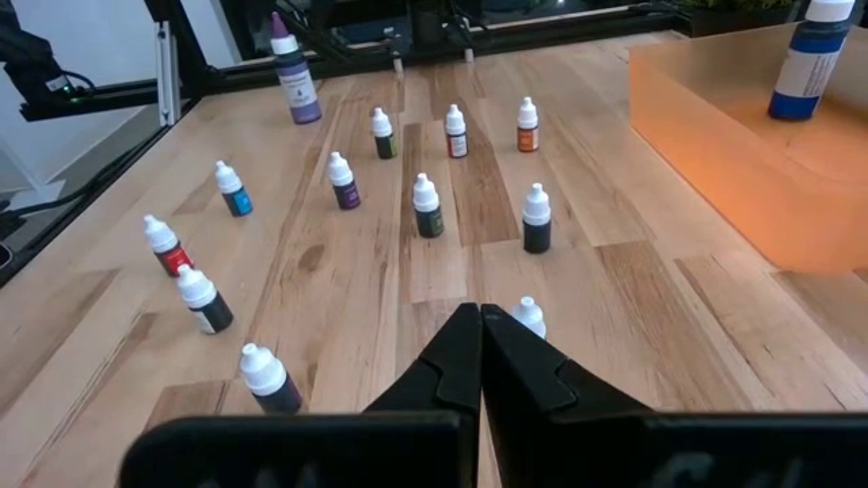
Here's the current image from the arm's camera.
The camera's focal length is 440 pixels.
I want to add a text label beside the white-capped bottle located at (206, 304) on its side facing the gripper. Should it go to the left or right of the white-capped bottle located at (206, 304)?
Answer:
Right.
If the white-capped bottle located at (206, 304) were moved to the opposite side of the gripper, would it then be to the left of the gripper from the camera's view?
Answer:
No.
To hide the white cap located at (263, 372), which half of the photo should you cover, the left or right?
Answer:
Left.
